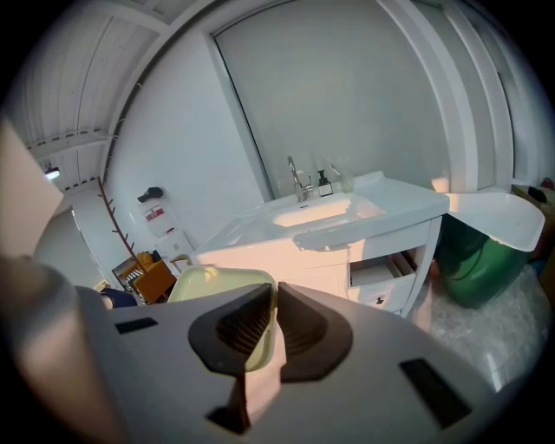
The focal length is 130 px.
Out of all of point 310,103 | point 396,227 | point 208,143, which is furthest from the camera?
point 208,143

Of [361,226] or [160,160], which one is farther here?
[160,160]

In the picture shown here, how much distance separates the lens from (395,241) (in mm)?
313

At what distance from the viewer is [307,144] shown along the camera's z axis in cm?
79.3

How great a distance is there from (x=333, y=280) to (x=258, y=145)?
3.096ft

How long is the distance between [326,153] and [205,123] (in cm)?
87.6

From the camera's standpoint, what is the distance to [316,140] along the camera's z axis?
0.769 m

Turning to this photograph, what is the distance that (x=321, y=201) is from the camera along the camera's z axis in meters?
0.692

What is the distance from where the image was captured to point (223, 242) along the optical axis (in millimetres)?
596

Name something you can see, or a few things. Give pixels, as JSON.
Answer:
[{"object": "dish", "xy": [212, 289]}]

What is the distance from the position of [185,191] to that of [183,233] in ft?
1.646

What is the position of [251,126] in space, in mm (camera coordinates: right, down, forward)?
(-195, -680, 824)

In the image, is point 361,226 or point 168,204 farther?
point 168,204

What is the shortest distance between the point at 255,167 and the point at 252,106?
1.555ft

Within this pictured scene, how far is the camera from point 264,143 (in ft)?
2.806

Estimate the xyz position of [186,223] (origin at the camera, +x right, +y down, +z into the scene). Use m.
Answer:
(-0.946, 0.038, 1.188)

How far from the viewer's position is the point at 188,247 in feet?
4.135

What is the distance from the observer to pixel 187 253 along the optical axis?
1.231 meters
